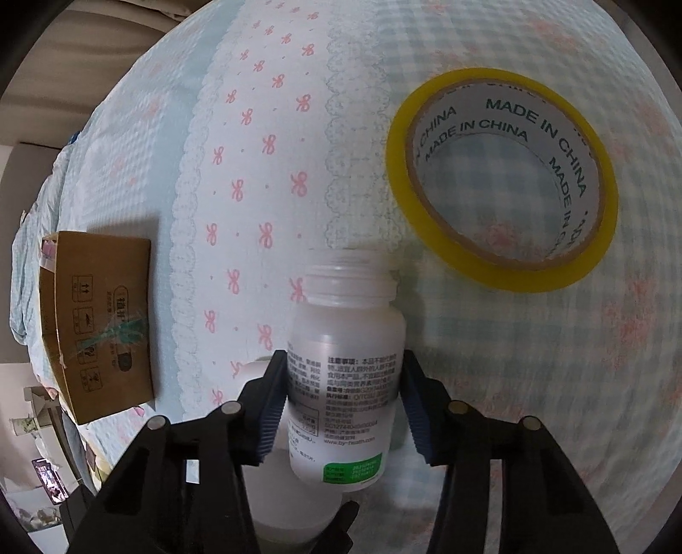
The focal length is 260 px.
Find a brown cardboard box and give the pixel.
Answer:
[102,320]

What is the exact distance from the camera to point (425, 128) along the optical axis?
8.4 cm

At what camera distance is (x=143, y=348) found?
0.187 m

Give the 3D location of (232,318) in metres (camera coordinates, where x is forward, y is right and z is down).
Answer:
(0.156, -0.070, 0.018)

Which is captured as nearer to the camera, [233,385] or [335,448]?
[335,448]

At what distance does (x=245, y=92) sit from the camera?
153 mm

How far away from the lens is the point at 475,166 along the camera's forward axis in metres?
0.102

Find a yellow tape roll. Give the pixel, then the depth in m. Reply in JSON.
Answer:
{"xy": [503, 183], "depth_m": 0.098}

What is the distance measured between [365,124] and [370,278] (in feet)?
0.301

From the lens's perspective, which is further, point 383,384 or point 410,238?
point 410,238

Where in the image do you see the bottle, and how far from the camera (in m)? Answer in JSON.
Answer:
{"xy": [345, 323], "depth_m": 0.088}

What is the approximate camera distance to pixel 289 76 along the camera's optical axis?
0.455 ft

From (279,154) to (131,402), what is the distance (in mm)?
249

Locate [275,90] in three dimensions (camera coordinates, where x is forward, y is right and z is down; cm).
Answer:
(14.3, -4.7, -14.3)

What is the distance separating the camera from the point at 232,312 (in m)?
0.155

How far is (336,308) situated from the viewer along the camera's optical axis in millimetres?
92

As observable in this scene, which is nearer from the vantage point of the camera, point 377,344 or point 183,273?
point 377,344

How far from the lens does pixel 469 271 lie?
0.075 m

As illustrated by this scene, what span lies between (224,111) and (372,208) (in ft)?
0.513

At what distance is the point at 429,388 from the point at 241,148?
181 mm
